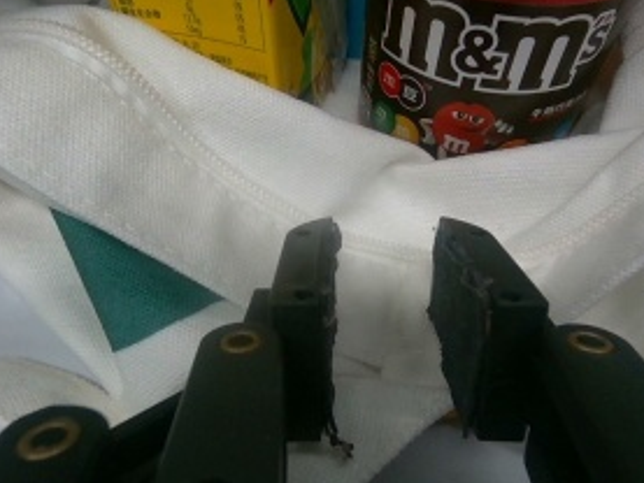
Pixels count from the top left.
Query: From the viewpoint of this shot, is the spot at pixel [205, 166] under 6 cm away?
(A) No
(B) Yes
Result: A
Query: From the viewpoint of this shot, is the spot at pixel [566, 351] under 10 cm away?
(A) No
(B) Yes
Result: B
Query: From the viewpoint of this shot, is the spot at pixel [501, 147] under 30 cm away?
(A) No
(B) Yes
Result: B
